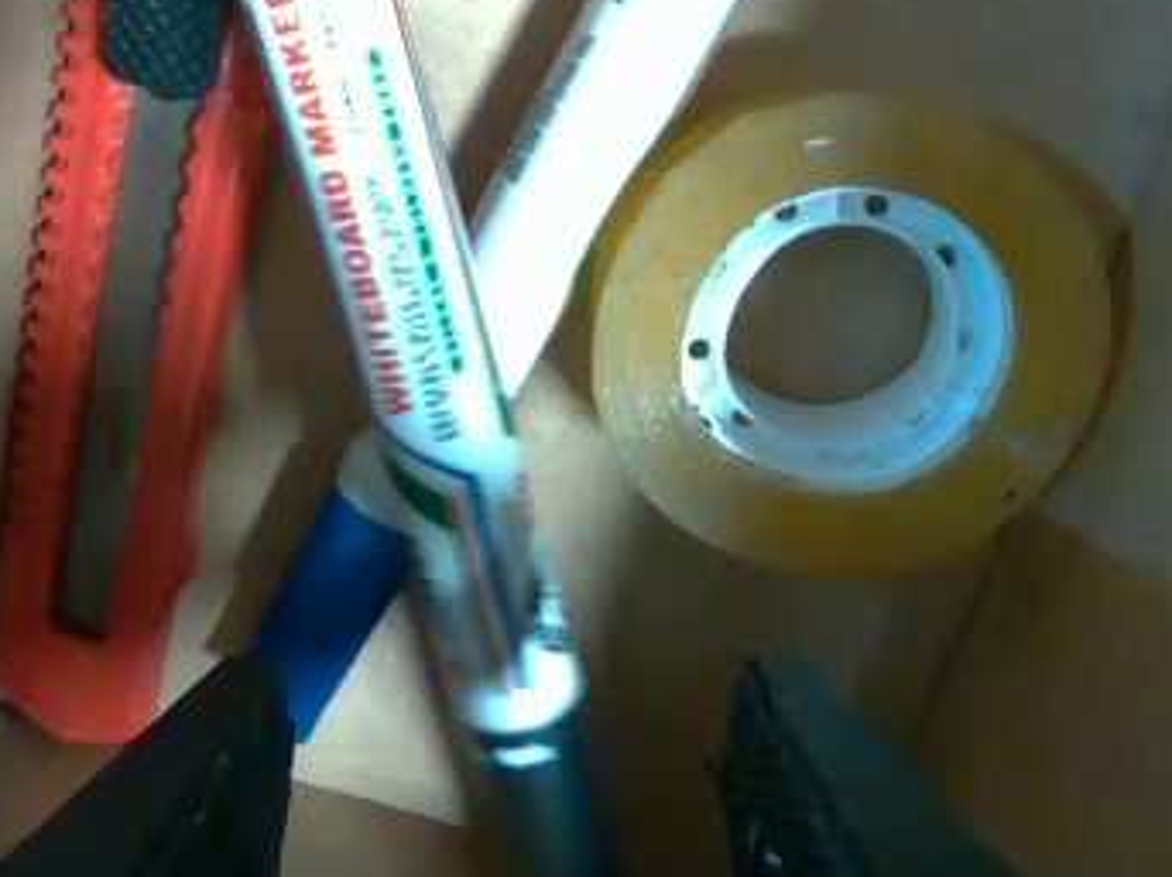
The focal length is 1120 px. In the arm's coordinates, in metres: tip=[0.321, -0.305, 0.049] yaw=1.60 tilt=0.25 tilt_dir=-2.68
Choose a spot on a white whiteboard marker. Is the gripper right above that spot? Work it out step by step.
White whiteboard marker: at (378, 289)
Spot straight below the gripper: (504, 584)
Error right in the image ~ -0.012 m
Error up in the image ~ 0.032 m
Image right, in the arm's axes = (cos(yaw), sin(yaw)) = (cos(1.60), sin(1.60)) = (-0.029, 1.000)
Image up, in the arm's axes = (-sin(yaw), cos(yaw)) = (-1.000, -0.029)
Move = error right * image right + error up * image up = -0.012 * (-0.029, 1.000) + 0.032 * (-1.000, -0.029) = (-0.032, -0.013) m
New position = tip + move = (0.321, -0.305) + (-0.032, -0.013) = (0.289, -0.318) m
Length of the move = sqrt((-0.032)**2 + (-0.013)**2) = 0.035 m
Lined up (within 0.02 m)? 0.035 >= 0.02, so no
